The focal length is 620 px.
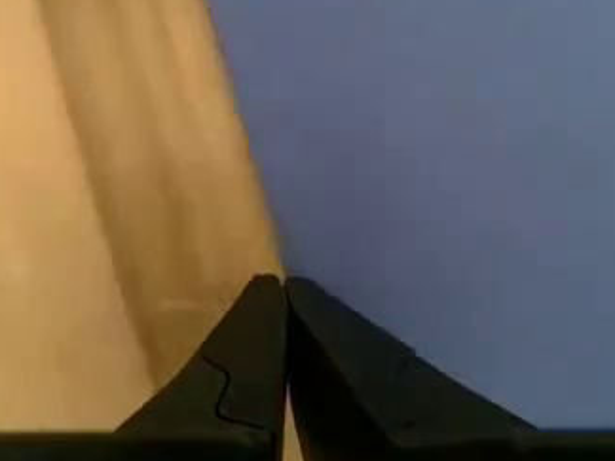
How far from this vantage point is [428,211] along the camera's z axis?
118 millimetres

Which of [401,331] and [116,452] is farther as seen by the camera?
[401,331]

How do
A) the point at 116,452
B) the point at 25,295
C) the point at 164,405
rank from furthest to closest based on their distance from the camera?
the point at 25,295
the point at 164,405
the point at 116,452

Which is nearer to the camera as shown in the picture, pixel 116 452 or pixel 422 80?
pixel 116 452

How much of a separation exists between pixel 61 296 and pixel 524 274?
0.285ft

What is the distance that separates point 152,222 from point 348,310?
0.043 metres

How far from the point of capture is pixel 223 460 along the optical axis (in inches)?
1.33

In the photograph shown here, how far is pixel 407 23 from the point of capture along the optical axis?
0.382 feet

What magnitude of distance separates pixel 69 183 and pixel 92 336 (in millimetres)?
29

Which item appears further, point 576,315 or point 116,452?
point 576,315

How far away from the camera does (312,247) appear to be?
11.6cm

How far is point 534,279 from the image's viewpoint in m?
0.123

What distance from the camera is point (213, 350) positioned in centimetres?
7.4

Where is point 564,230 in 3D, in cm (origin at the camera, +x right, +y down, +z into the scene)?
(4.8, 0.0, 12.3)

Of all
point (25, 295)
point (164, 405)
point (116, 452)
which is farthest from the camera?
point (25, 295)

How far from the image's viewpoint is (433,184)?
0.118 meters

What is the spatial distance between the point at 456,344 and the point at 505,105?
0.046 metres

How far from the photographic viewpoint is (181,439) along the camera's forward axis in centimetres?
3.5

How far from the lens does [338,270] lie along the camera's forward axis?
0.382 ft

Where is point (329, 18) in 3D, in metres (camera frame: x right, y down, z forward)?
(0.004, -0.040, 0.114)

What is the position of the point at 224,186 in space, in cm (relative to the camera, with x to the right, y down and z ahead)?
(-1.6, -0.8, 11.5)

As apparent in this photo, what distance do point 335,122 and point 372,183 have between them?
13 mm

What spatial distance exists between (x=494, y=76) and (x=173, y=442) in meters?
0.103
